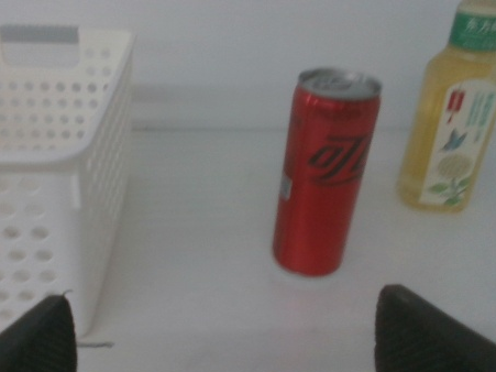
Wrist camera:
Q1. width check, the can vs 10 centimetres: is it wider
A1. no

